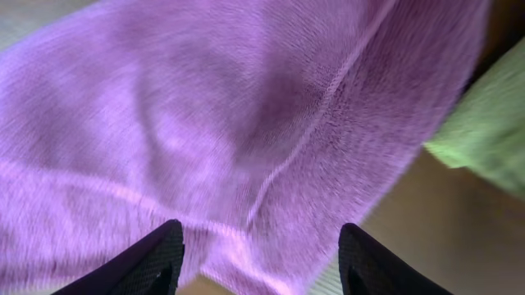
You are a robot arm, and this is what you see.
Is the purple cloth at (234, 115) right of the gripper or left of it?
Looks like left.
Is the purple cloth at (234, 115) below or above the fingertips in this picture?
In the picture, the purple cloth at (234, 115) is above the fingertips.
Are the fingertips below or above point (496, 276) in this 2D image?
The fingertips appear above point (496, 276) in the 2D image.
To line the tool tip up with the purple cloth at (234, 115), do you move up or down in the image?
That's a move up.
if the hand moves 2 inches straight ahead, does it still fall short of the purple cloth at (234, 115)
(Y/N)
Y.
